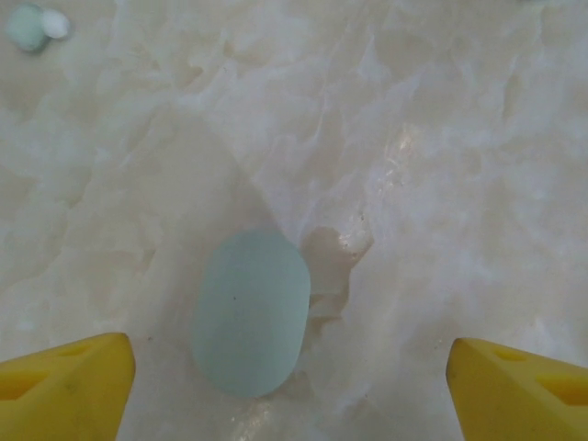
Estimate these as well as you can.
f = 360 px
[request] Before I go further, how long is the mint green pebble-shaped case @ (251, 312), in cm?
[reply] 5.9
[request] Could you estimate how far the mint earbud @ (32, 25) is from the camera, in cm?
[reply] 16.5
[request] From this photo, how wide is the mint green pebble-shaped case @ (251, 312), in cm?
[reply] 4.0
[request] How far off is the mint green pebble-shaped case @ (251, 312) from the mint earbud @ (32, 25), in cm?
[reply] 16.6
